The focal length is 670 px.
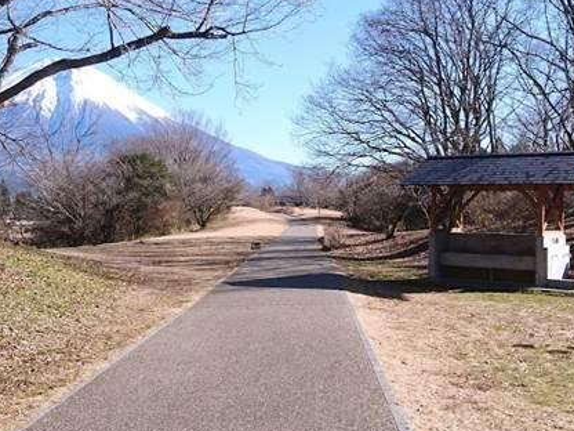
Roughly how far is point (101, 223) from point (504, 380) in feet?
134

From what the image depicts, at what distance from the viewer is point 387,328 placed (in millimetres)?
10689

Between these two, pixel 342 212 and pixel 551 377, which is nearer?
pixel 551 377

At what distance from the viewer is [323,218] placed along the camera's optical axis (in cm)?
6429

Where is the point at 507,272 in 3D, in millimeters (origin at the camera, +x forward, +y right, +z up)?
(17519, 5859, -1524)

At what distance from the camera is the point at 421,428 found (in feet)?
18.0

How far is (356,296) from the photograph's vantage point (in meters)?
14.4

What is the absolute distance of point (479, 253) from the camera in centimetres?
1792

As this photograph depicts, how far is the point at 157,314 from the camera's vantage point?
12.1 metres

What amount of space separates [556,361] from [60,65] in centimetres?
835

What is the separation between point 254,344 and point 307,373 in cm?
182

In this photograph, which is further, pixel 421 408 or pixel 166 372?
pixel 166 372

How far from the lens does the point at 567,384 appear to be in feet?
23.6

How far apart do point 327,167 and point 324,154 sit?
60 centimetres

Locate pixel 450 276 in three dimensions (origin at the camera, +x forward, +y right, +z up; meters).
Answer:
(18.32, 4.53, -1.70)

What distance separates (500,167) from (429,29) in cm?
1165

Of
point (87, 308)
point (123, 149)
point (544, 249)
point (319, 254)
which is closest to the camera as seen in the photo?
point (87, 308)

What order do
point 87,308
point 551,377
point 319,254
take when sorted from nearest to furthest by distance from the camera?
point 551,377 → point 87,308 → point 319,254

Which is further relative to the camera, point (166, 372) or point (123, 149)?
point (123, 149)

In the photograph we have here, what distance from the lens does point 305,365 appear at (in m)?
7.62

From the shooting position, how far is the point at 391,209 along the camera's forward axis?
35.2m

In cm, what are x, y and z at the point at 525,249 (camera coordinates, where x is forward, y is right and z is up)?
(1775, 643, -92)

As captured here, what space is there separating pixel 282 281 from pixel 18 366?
9.61 metres
